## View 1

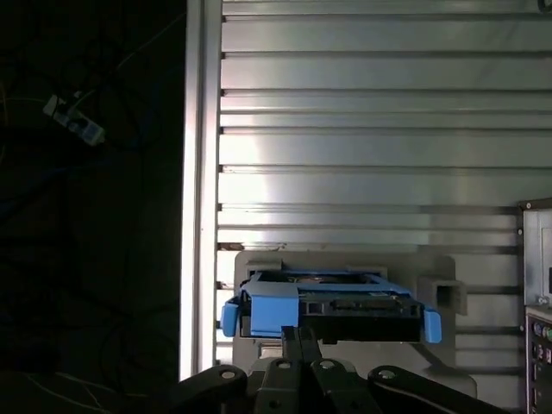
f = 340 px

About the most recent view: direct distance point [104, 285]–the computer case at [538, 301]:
122.6 cm
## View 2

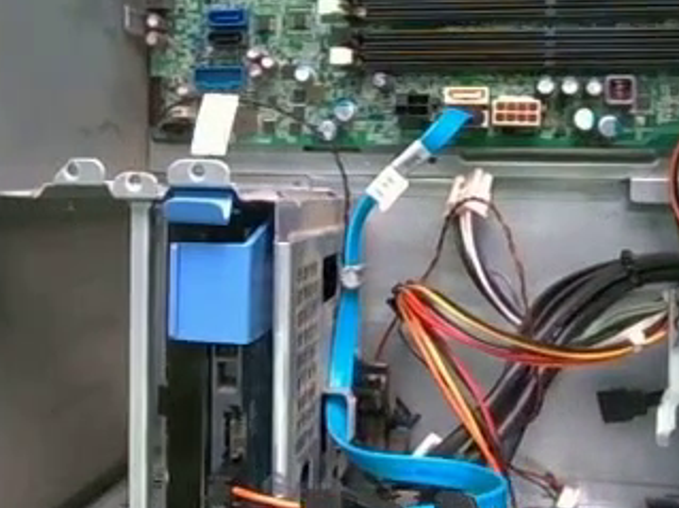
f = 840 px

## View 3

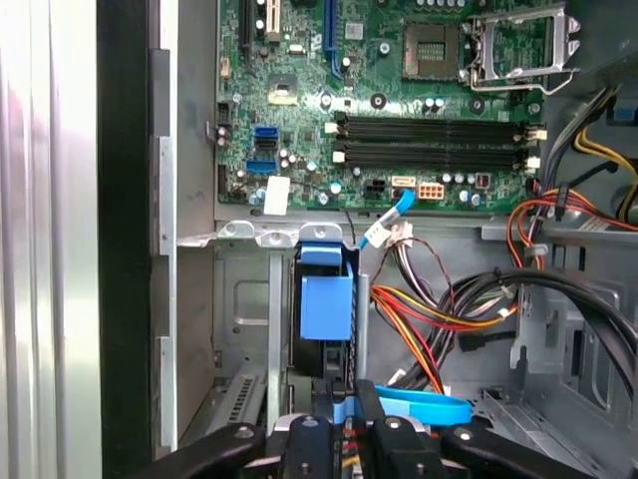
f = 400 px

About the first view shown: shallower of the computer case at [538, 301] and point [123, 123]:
the computer case at [538, 301]
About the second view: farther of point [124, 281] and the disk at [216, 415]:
point [124, 281]
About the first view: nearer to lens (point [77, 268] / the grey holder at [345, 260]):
the grey holder at [345, 260]
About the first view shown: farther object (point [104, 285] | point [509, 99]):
point [104, 285]
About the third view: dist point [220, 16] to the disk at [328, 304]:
24.7 cm
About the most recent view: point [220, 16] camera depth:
29.3 cm
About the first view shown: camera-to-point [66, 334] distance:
118.9 cm
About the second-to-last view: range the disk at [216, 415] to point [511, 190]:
17.7 cm
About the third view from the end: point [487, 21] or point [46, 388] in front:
point [487, 21]
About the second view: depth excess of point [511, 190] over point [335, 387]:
6.2 cm
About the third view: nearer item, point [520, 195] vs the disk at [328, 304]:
the disk at [328, 304]
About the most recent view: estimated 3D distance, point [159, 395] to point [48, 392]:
24.7 cm
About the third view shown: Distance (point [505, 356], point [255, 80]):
29.9 cm
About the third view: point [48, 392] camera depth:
32.8 cm
